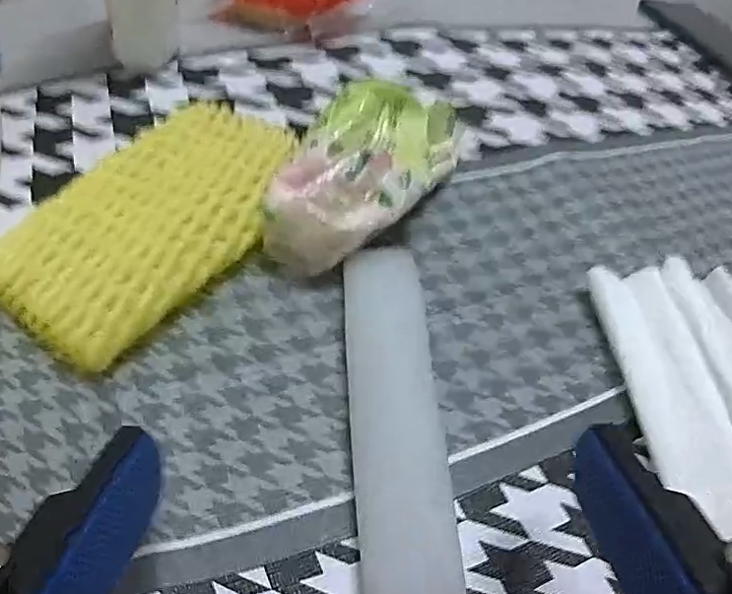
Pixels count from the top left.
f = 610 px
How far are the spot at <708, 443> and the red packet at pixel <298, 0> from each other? 0.279 m
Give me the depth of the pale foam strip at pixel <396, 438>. 0.143 m
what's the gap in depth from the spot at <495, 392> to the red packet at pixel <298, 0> 0.127 m
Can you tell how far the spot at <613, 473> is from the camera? 0.096 m
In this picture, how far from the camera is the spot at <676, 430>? 0.157 m
